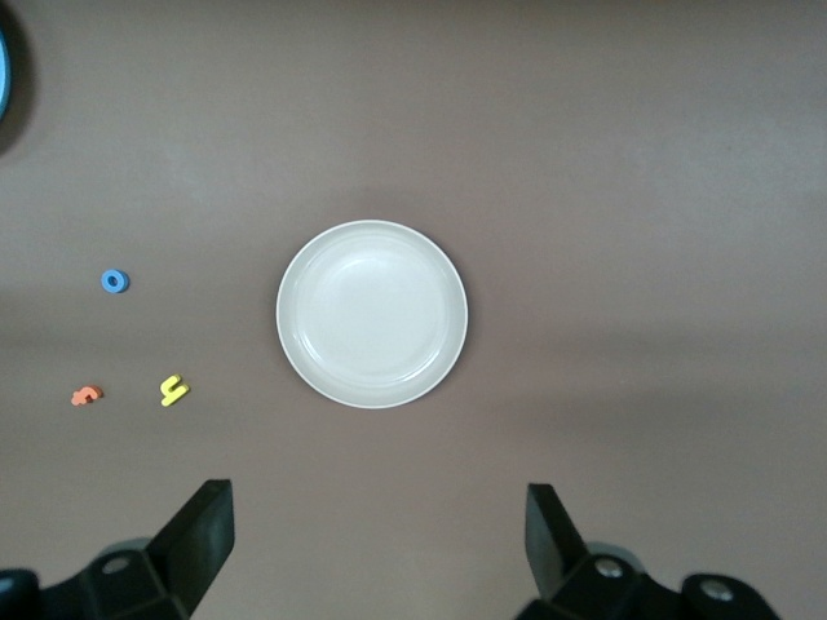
what's the in-plane offset to the beige plate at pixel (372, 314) from the tool tip's line
Options: 3.3 centimetres left, then 1.3 centimetres up | 3.3 centimetres right, then 1.3 centimetres up
3.3 centimetres left, then 1.3 centimetres up
how far ahead along the gripper direction is the beige plate
Options: 78.0 centimetres | 37.9 centimetres
37.9 centimetres
